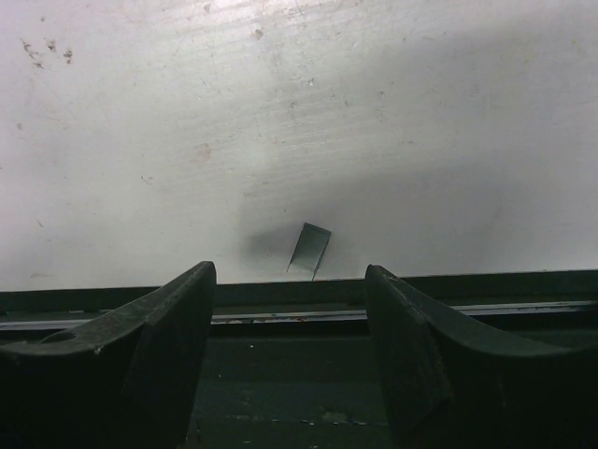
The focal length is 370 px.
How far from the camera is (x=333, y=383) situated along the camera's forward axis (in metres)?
0.202

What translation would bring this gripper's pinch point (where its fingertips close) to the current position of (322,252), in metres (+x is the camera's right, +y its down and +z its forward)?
(0.014, -0.006, 0.017)

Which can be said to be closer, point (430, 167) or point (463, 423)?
point (463, 423)

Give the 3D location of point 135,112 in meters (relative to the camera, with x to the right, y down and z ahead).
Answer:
(-0.068, -0.047, 0.154)

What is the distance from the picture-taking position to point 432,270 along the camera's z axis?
16.0 cm

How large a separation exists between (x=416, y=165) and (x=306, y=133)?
44mm

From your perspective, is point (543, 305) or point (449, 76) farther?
point (543, 305)

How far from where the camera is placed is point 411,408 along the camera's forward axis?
0.092 meters

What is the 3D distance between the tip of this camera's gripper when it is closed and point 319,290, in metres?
0.035

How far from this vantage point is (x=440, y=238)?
0.501ft

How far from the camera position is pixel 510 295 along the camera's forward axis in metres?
0.161

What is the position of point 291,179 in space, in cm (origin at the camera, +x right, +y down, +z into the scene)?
(-0.3, -1.8, 15.4)

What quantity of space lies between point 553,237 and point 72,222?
0.221 meters

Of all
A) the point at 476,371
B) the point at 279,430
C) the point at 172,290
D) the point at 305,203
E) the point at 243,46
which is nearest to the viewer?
the point at 476,371

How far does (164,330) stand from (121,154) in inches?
4.11

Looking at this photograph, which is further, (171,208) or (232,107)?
(171,208)

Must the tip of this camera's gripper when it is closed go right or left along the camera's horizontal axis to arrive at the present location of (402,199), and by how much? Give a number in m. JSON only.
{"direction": "right", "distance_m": 0.045}

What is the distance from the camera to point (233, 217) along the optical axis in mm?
168

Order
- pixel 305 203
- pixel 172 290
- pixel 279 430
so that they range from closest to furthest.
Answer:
1. pixel 172 290
2. pixel 305 203
3. pixel 279 430

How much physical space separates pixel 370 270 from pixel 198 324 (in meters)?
0.066

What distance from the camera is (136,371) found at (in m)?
0.075

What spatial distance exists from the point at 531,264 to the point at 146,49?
17.7 cm

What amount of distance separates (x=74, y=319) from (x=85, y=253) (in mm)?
58

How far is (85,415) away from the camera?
60 mm

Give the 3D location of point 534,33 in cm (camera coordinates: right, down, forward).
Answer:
(7.6, -6.1, 11.6)

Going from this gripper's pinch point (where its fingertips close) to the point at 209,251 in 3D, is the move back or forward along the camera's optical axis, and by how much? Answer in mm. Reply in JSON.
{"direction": "forward", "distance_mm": 30}

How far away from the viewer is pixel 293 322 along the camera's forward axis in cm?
19.4
